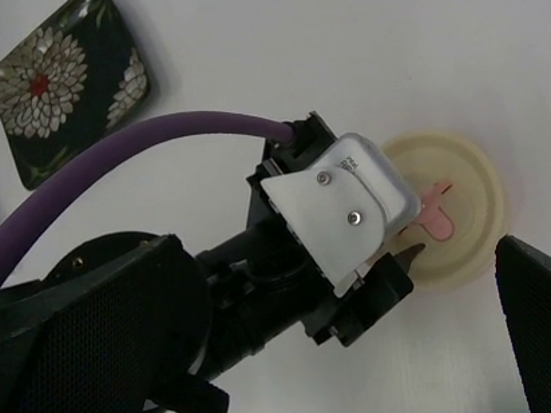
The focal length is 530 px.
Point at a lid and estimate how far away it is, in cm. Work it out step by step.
Pixel: (460, 225)
Endpoints: (442, 132), (450, 286)
Size in pixels = √((450 - 442)² + (286 - 132)²) = 154 px
True size ≈ 11.0 cm
Distance = focal length × true size / size in pixels = 530 × 11.0 / 154 = 37.9 cm
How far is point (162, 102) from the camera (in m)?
0.56
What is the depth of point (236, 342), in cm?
24.4
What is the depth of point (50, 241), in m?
0.57
